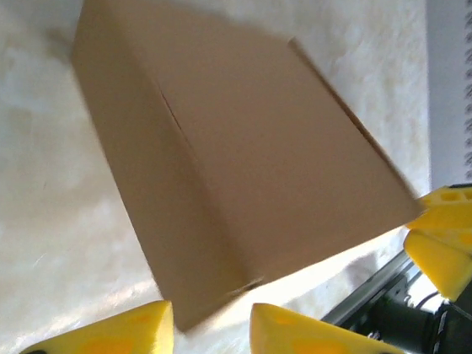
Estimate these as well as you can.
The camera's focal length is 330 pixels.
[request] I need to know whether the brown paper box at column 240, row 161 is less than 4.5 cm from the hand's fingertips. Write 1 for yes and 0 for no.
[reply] 0
